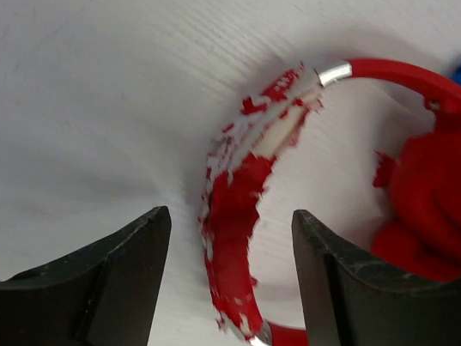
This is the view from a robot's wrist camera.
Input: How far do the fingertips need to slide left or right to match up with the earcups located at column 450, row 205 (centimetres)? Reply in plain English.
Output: 11.2 cm to the right, more or less.
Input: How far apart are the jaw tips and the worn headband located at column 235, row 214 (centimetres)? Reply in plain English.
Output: 0.6 cm, roughly.
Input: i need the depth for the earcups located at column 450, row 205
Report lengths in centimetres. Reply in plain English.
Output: I'd say 17.1 cm.
